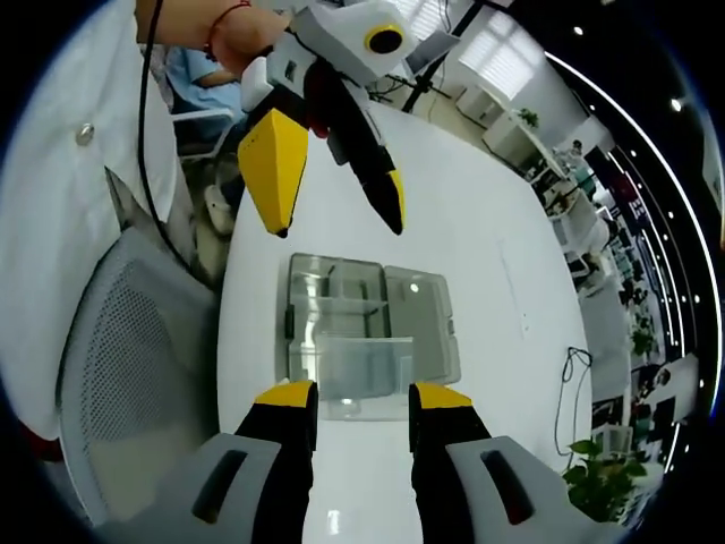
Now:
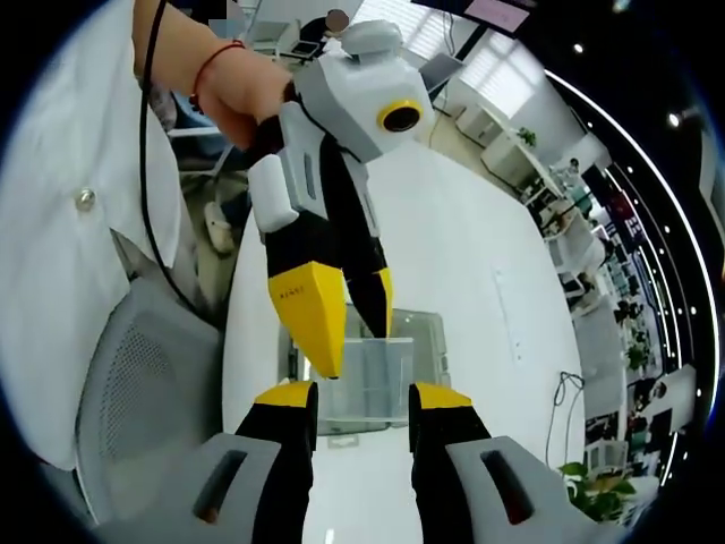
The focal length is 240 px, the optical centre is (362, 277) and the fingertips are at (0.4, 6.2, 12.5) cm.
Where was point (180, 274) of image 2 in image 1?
[176, 234]
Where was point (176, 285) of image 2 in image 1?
[172, 244]
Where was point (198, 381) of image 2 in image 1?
[192, 345]
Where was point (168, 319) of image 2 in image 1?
[161, 273]
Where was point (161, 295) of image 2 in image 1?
[154, 247]
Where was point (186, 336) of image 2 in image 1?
[179, 293]
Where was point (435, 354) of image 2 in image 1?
[441, 317]
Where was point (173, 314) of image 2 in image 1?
[167, 269]
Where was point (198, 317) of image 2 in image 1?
[193, 277]
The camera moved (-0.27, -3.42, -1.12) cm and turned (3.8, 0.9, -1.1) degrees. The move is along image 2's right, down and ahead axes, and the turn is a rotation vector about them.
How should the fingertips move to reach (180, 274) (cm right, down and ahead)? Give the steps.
Match in image 1: (176, 234)
Lens distortion: too large to triangulate
Depth: about 22.2 cm
Right of the camera: about -21.3 cm
Down from the camera: about -0.3 cm
From the fingertips = (right, down, depth) - fingertips = (-21.3, -0.3, 22.2) - (0.4, 6.2, 12.5) = (-21.7, -6.5, 9.7) cm
Between the fingers? no
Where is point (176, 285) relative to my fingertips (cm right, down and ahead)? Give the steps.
Match in image 1: (172, 244)
Lens distortion: too large to triangulate
Depth: about 20.2 cm
Right of the camera: about -20.2 cm
Down from the camera: about 0.8 cm
From the fingertips = (right, down, depth) - fingertips = (-20.2, 0.8, 20.2) - (0.4, 6.2, 12.5) = (-20.6, -5.4, 7.7) cm
Between the fingers? no
